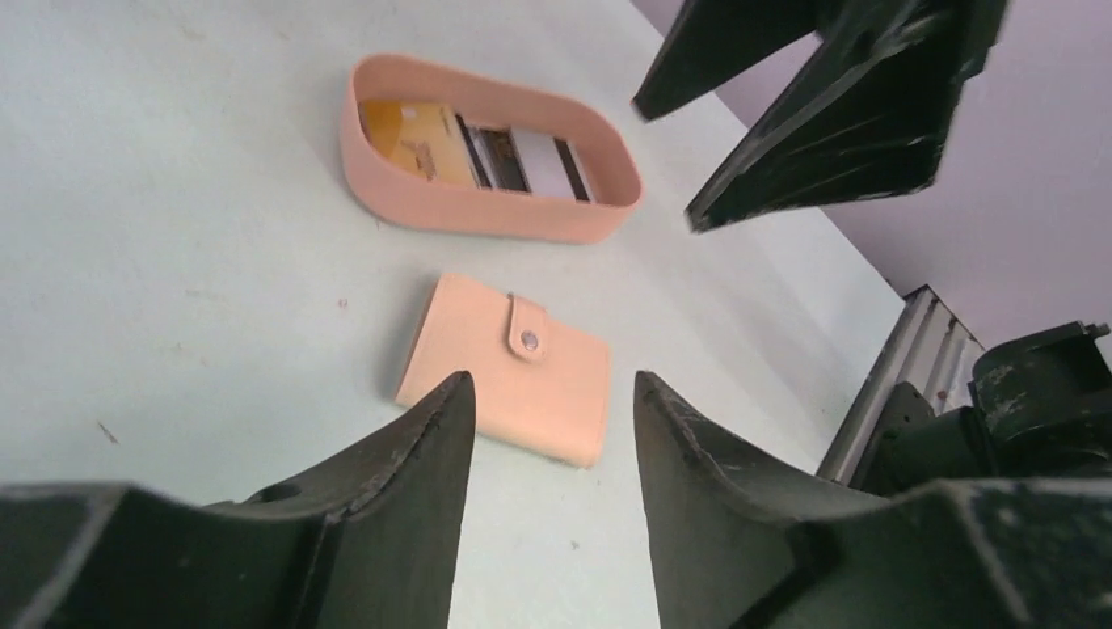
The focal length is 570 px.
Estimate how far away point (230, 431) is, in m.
0.221
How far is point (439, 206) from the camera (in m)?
0.300
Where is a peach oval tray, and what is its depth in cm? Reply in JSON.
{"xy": [418, 203], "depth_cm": 29.4}
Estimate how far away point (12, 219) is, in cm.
22.1
